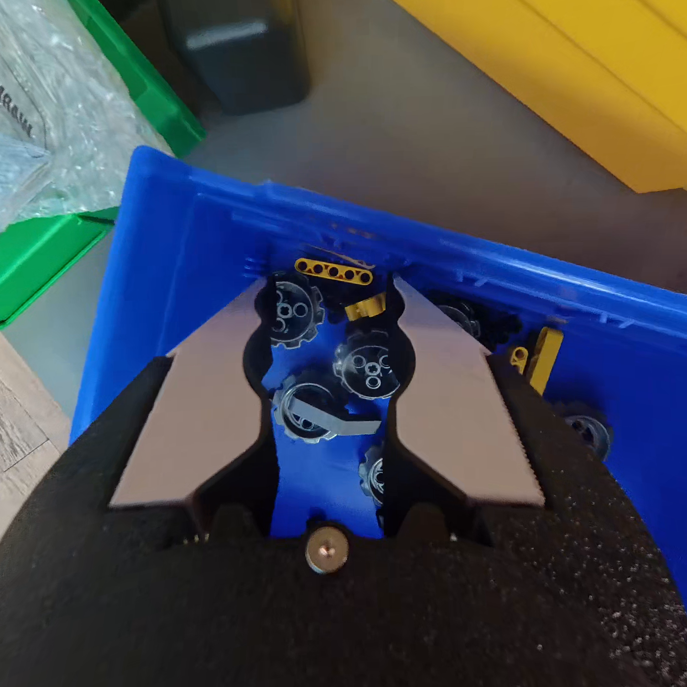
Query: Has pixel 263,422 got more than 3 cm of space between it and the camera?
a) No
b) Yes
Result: b
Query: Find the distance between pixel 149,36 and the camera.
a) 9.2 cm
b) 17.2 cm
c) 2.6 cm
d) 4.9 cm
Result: b
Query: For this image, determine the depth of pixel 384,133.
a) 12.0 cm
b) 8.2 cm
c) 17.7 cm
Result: c
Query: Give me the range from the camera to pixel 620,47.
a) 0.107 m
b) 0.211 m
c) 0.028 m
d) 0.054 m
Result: a
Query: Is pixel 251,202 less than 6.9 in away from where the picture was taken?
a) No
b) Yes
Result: b
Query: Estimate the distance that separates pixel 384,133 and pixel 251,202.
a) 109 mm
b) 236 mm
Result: a
